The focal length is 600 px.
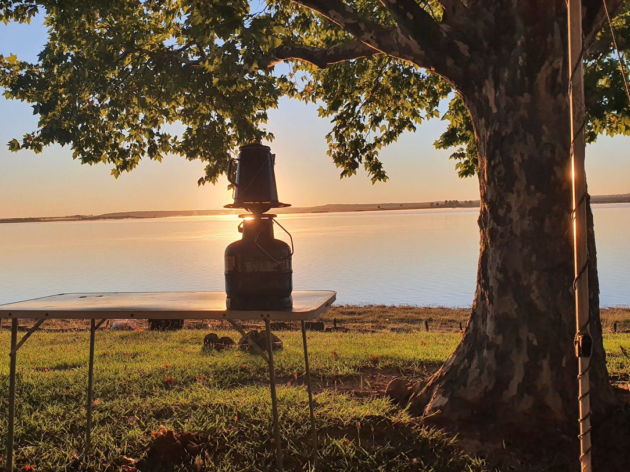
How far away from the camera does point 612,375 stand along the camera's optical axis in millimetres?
6704

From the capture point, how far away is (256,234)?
12.6 feet

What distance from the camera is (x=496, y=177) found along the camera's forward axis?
514 cm

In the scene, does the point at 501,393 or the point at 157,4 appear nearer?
the point at 501,393

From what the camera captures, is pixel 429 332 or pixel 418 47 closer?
pixel 418 47

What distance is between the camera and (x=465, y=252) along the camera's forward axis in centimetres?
5579

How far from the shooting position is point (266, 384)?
6817 mm

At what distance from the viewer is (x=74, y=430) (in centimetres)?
528

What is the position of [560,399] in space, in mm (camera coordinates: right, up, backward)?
(1942, -1299, -4888)

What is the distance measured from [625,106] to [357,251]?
51.7m

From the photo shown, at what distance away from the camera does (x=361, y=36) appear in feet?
18.3

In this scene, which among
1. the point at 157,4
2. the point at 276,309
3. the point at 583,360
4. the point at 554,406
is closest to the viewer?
the point at 583,360

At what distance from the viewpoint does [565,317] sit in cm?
490

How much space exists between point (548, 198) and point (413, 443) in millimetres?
2223

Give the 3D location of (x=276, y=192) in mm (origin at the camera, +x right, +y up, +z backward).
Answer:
(-261, 292, -4043)

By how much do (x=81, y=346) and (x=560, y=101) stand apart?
27.3 ft

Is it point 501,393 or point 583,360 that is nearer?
point 583,360

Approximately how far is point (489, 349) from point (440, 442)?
2.86 feet

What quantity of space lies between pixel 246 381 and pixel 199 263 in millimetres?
42221

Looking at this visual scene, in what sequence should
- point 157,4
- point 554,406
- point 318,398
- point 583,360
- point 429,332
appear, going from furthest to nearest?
point 429,332
point 157,4
point 318,398
point 554,406
point 583,360

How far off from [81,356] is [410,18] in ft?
22.0

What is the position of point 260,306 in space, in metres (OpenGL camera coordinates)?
(-0.34, -0.44, -3.69)

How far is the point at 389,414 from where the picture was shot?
17.3 feet
